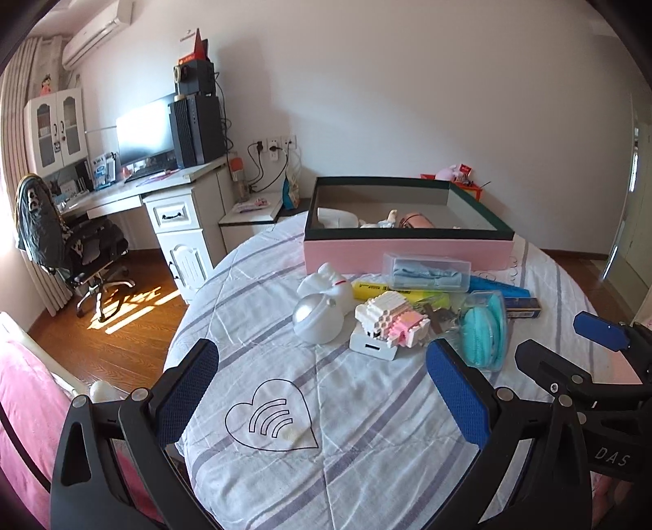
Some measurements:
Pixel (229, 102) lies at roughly 116 cm from the camera.
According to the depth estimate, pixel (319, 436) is 14 cm from the camera.
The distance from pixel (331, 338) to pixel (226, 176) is 127 cm.
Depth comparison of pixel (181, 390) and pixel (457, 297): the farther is pixel (457, 297).
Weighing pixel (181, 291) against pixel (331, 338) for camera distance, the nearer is pixel (331, 338).
